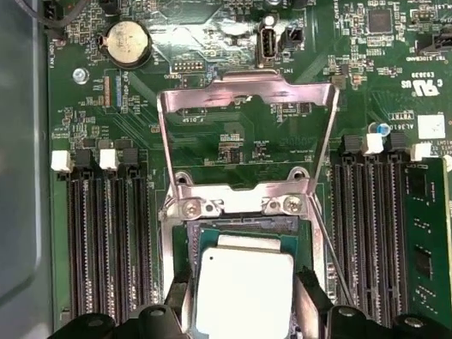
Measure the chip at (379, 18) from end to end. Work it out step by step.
Actual size ≈ 1.1 cm
Edges: (379, 9), (379, 33)
Apparent size = 33 − 9 = 24 px
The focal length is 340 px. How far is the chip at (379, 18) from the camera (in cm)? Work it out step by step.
Depth = focal length × actual size / apparent size = 340 × 1.1 / 24 = 15.6 cm
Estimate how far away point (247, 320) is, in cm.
14.6
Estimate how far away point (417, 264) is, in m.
0.148
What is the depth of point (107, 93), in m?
0.162
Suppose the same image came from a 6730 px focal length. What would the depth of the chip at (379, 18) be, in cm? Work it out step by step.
Depth = focal length × actual size / apparent size = 6730 × 1.1 / 24 = 308.5 cm
